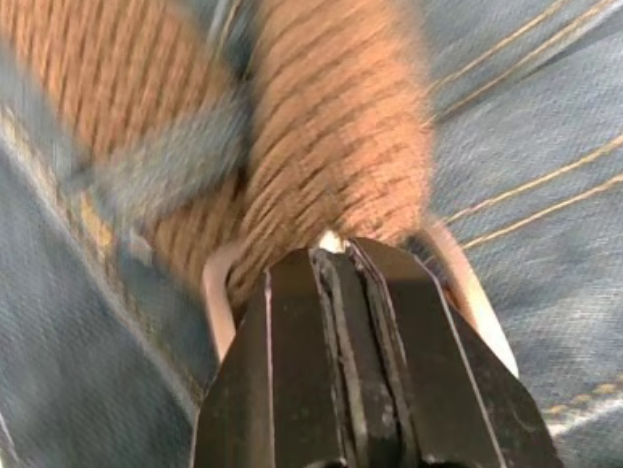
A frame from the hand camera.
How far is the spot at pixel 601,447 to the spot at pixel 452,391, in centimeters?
5.7 cm

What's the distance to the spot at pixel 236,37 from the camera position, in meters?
0.128 m

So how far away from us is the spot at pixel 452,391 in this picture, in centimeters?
6.2 cm

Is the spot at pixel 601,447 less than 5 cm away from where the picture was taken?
No

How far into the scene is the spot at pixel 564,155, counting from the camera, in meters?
0.128 m

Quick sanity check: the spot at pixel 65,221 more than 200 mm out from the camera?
No

